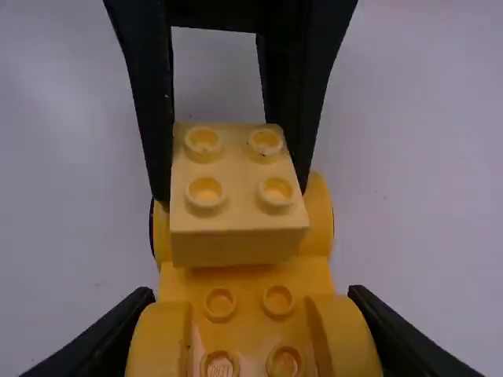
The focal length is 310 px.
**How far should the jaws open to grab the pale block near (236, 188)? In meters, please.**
It measures about 0.033 m.

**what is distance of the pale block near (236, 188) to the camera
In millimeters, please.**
Somewhere near 78 mm.

